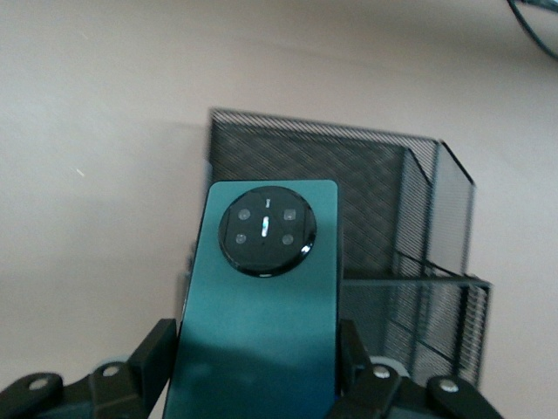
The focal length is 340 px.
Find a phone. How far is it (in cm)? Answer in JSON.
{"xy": [256, 357], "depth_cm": 13.0}
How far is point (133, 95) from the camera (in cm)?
35.5
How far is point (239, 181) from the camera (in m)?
0.168
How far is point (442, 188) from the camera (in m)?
0.351
